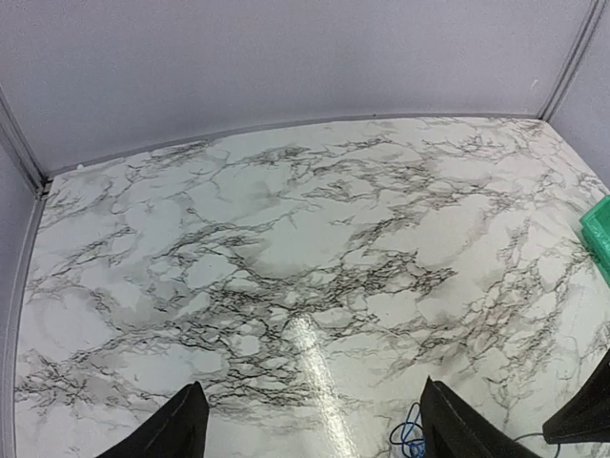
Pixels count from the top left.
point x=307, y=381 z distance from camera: 283mm
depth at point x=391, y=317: 328mm
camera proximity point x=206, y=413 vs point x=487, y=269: Point x=206, y=413
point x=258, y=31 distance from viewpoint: 396mm
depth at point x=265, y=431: 251mm
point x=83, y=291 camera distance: 314mm
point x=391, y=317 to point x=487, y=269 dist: 154mm
